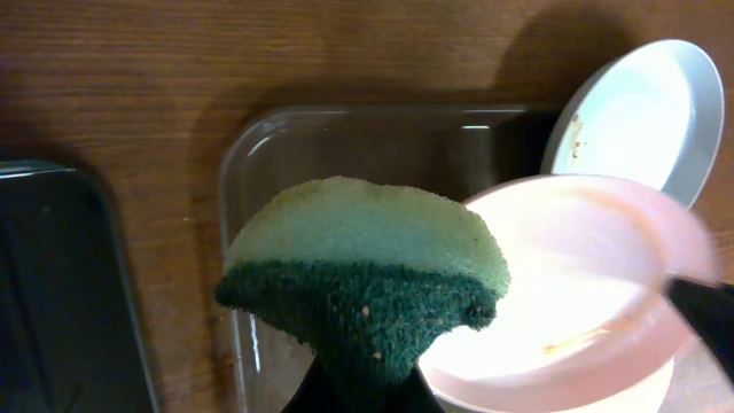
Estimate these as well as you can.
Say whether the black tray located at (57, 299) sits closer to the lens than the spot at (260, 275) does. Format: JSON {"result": false}
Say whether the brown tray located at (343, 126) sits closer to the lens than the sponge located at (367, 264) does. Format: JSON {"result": false}
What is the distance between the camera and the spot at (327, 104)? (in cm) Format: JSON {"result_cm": 23.1}
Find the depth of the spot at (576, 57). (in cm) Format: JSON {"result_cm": 29.2}
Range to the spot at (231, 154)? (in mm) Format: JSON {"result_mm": 214}
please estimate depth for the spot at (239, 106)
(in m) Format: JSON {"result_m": 0.217}
